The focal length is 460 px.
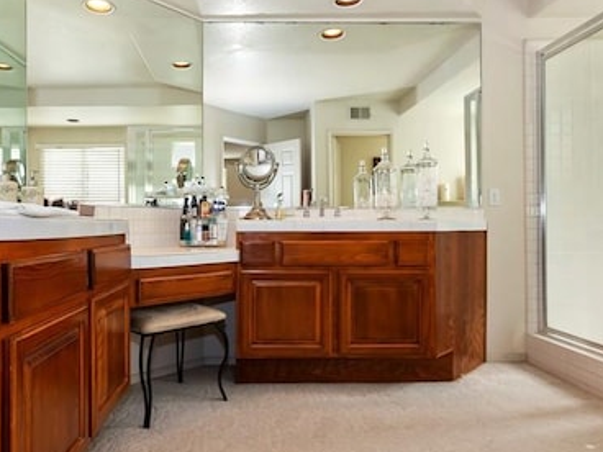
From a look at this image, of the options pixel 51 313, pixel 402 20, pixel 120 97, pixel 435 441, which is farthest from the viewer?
pixel 402 20

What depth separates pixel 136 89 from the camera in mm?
2342

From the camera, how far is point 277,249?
2322 mm

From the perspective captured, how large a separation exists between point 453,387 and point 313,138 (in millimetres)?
1565

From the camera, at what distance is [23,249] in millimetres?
982

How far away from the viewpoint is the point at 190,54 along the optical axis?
257 cm

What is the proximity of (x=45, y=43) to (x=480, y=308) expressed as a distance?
8.84ft

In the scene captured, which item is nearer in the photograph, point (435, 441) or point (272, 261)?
point (435, 441)

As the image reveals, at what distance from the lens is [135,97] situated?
234 cm

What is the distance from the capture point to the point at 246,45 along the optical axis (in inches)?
106

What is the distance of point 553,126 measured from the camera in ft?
9.67

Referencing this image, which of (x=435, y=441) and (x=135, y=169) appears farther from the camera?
(x=135, y=169)

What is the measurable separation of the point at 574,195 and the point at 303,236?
5.67 ft

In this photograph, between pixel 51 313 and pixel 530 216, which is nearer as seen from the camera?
pixel 51 313

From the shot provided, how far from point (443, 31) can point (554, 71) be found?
691 millimetres

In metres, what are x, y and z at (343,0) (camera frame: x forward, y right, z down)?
(2.54, 0.22, -1.25)

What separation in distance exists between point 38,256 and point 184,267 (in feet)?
3.20

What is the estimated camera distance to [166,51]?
2.47 m

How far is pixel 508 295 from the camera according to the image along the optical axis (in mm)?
2930

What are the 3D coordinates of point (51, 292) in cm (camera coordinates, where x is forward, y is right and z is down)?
(111, -64, 17)

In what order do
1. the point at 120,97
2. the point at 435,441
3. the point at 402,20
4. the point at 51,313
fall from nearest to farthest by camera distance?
the point at 51,313, the point at 435,441, the point at 120,97, the point at 402,20

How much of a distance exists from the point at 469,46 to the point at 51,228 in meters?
2.69

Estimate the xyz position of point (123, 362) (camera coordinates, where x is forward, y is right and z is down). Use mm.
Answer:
(1750, -704, 535)
